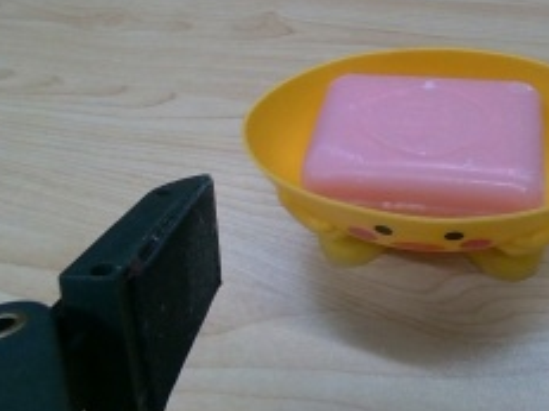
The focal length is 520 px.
Input: What distance separates the pink soap bar near 428,141 from the camera in m? Leave out the unit.
Output: 0.160
Input: the spot at 395,222 further from lens than the spot at 426,321
Output: no
Input: Of the two, the spot at 79,348 and the spot at 531,350, which one is farther back?
Output: spot at 531,350
Input: Let me know the depth of the spot at 374,162. Give it in m. Leave out the unit.
Output: 0.160
Input: how far is the spot at 79,348 from the spot at 426,321 in real life
Give it in m. Leave out the unit.
Output: 0.139
Input: Next, the distance between the spot at 531,350 and the pink soap bar near 428,141. Give it in m. Leave out the unit.
Output: 0.080
Input: What's nearer the camera in this picture, the spot at 402,338 or the spot at 540,236?
Output: spot at 540,236
